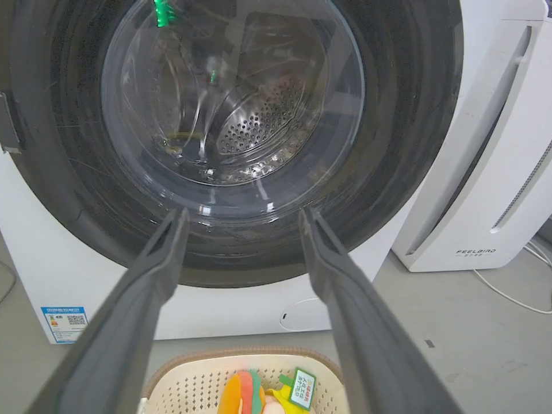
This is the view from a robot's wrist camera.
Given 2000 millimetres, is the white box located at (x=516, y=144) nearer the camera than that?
yes
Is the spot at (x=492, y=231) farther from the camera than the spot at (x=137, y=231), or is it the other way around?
The spot at (x=492, y=231) is deeper.
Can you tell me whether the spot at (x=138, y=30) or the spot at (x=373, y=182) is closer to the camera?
That's the spot at (x=138, y=30).
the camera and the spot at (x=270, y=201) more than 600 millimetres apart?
no
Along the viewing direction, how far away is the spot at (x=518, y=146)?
Estimated at 655 millimetres.
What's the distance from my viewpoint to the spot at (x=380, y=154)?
It's 370 millimetres away.
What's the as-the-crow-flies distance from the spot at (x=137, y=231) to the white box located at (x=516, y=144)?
I'd say 795 millimetres.
